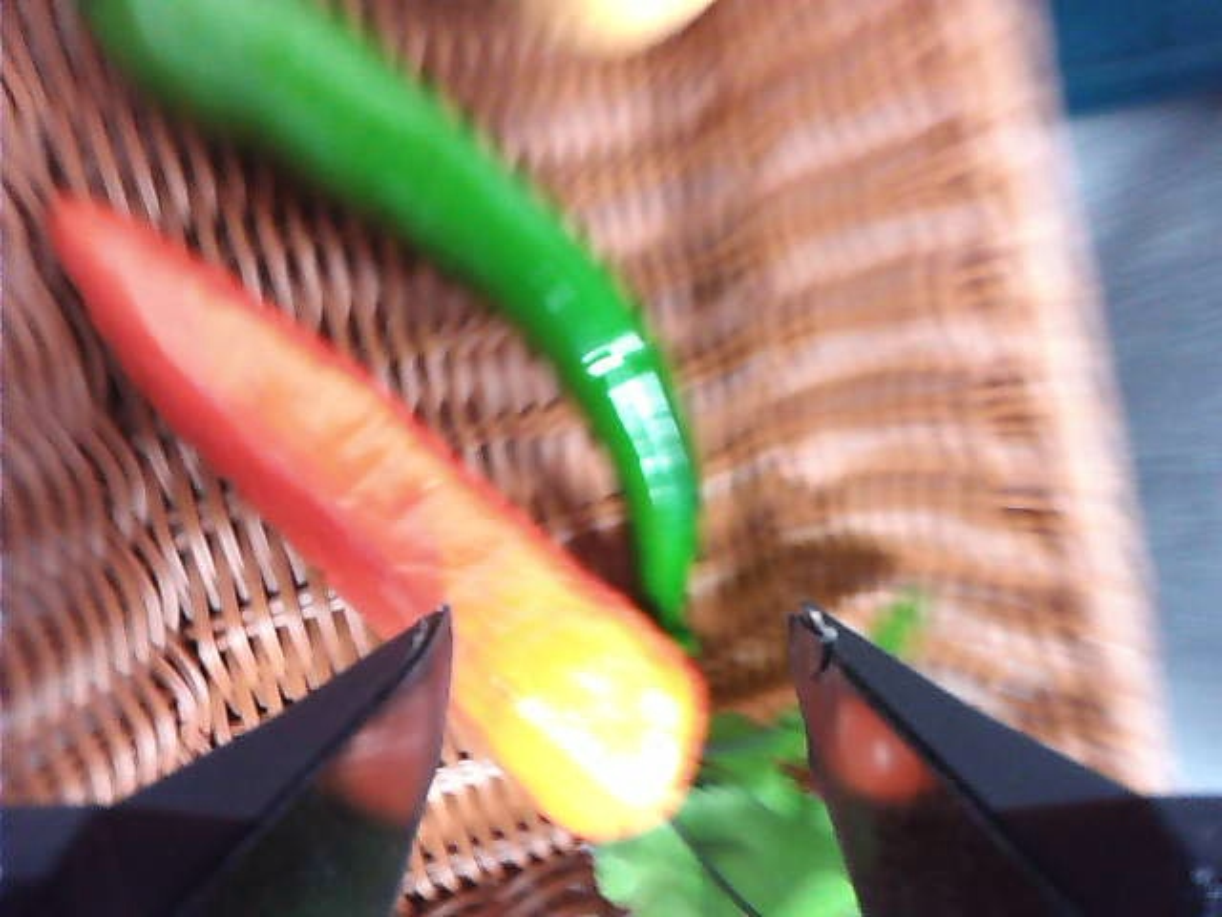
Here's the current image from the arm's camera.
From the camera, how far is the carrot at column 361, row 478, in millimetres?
145
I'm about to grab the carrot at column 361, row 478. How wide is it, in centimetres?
3.0
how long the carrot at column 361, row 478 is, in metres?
0.145
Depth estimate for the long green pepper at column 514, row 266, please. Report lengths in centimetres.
15.5
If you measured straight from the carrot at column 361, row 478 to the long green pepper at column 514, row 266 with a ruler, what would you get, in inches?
1.8
